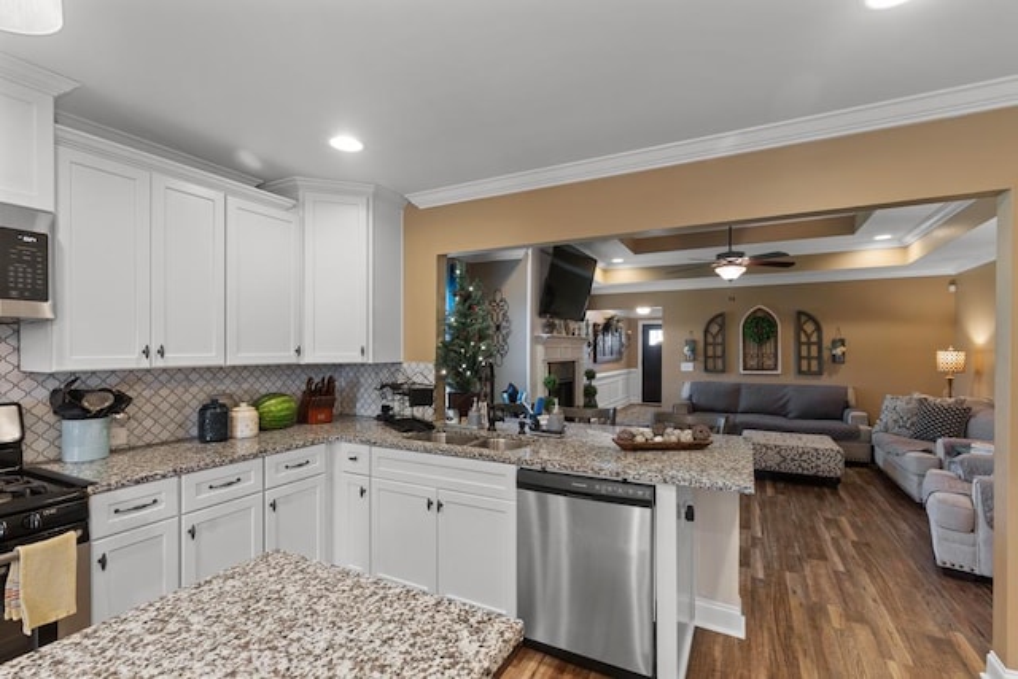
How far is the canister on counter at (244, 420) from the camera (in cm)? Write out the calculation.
Edge pixels: (244, 401), (244, 439)
Physical span ≈ 22.9 cm
Span in the image = 439 − 401 = 38 px
Focal length ≈ 490 px
Distance = focal length × physical span ÷ span in the image = 490 × 22.9 ÷ 38 = 295.3 cm
